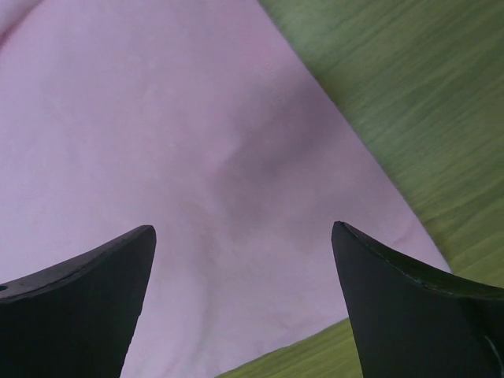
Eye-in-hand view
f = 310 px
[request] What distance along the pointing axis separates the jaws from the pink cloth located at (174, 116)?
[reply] Approximately 0.075 metres.
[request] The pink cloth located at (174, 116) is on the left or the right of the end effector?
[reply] Hmm, left.
